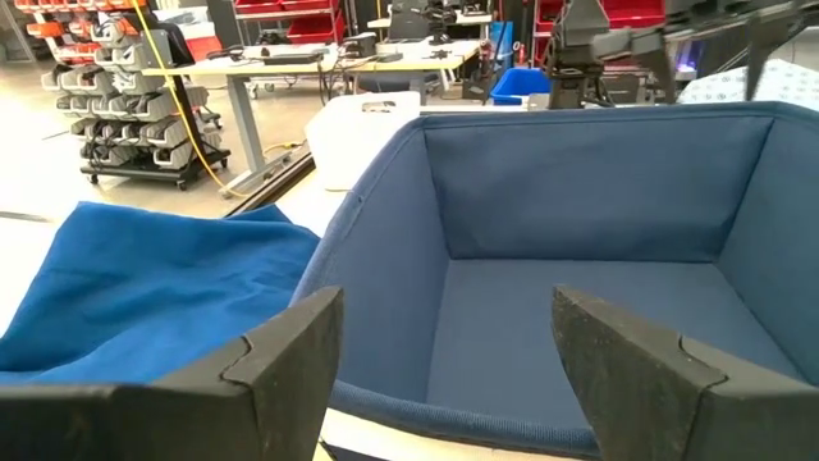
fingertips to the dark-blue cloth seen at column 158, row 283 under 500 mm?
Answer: yes
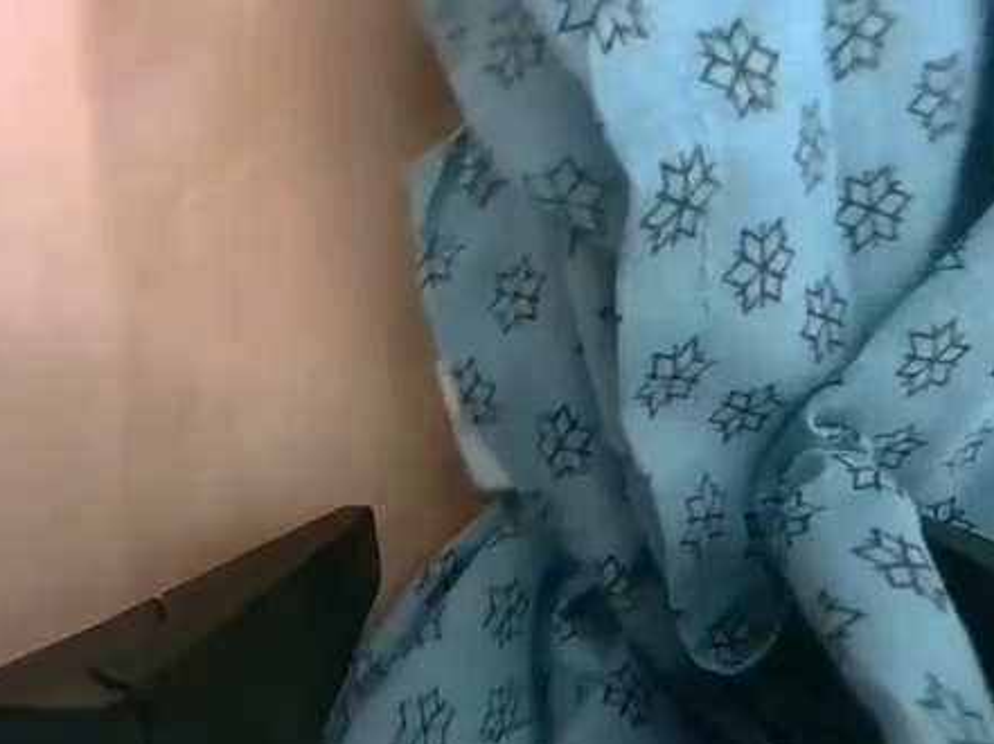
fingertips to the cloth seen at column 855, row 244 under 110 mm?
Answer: yes
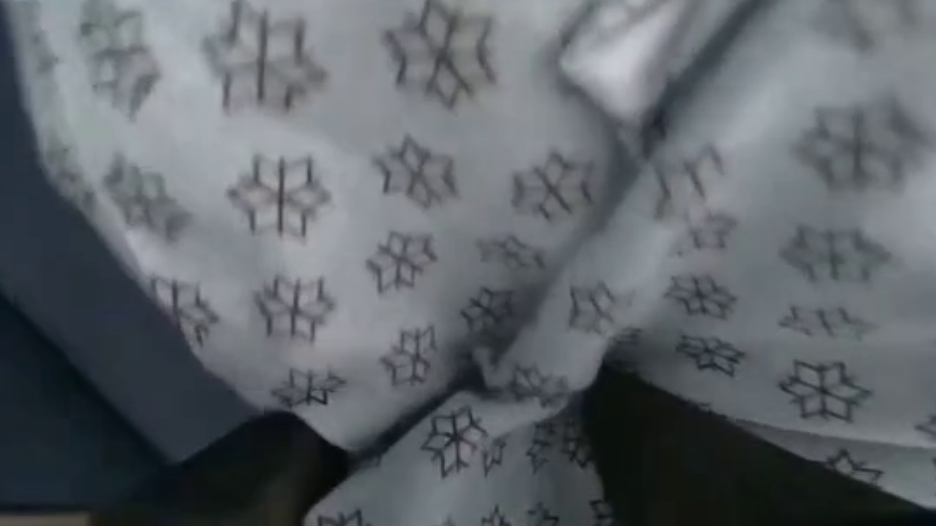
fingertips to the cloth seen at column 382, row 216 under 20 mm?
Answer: no
